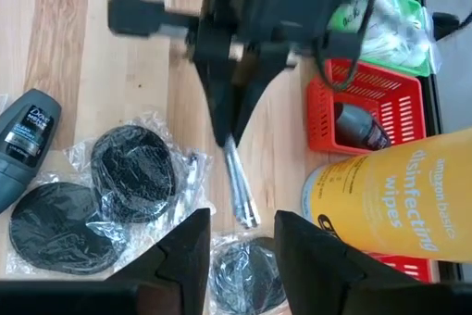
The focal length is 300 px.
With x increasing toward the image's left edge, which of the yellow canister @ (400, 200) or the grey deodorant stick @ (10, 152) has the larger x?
The grey deodorant stick.
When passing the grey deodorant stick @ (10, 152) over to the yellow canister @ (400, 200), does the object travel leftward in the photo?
No.
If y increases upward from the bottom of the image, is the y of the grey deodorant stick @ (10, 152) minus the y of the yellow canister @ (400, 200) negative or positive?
Positive.
